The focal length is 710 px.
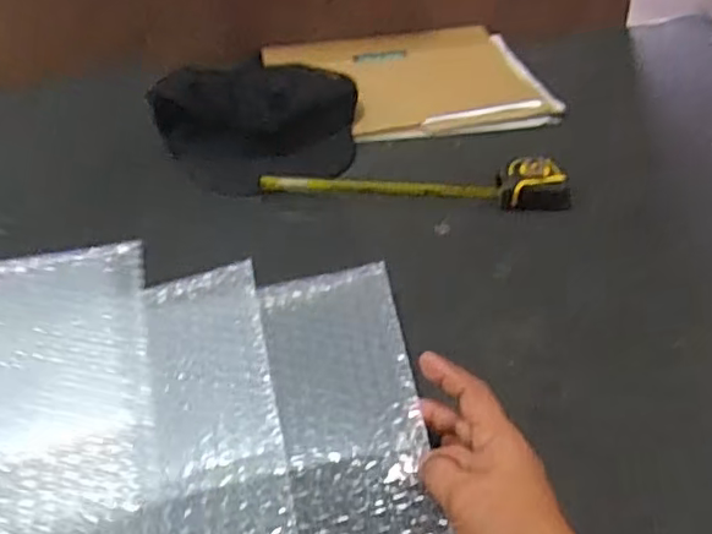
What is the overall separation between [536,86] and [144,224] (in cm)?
46.4

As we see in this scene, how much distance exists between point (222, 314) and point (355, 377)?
0.360 feet

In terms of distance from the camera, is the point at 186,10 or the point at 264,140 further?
the point at 186,10

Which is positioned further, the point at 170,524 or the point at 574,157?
the point at 574,157

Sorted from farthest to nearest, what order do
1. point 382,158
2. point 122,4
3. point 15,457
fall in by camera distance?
point 122,4
point 382,158
point 15,457

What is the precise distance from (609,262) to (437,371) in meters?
0.25

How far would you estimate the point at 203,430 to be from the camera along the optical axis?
43.4 cm

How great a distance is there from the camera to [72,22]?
87.5 centimetres

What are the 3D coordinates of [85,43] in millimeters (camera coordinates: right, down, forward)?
(-338, -278, 887)

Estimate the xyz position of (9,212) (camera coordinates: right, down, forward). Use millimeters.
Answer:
(-337, -53, 691)

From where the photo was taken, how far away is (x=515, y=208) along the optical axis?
646 mm

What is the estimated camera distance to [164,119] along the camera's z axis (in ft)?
2.38

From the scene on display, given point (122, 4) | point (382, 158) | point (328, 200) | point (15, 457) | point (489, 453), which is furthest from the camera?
point (122, 4)

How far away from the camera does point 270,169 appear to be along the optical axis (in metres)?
0.69

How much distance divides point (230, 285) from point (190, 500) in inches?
6.65

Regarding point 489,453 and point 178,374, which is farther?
point 178,374

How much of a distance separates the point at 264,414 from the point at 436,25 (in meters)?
0.68

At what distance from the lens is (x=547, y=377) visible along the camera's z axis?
50.2 cm

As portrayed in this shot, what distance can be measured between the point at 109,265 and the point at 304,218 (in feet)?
0.56

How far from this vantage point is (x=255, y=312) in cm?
50.0

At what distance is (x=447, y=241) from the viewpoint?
625 mm

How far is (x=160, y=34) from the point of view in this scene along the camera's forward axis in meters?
0.88

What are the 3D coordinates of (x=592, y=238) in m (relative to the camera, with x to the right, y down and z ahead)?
(0.204, -0.025, 0.612)
